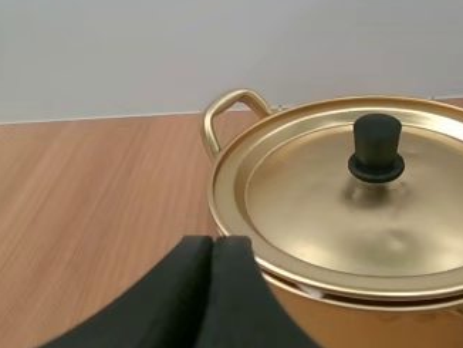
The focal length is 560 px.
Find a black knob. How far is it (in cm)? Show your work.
Location: (377, 148)
Edges: (376, 114), (376, 182)
Size in pixels = 182 - 114 = 68 px
Physical size ≈ 3.2 cm
Depth = focal length · physical size / size in pixels = 560 · 3.2 / 68 = 26.4 cm
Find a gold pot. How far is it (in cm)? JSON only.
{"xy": [406, 327], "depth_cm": 22.0}
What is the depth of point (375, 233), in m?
0.238
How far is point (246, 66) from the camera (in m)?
0.489
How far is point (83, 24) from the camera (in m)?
0.472
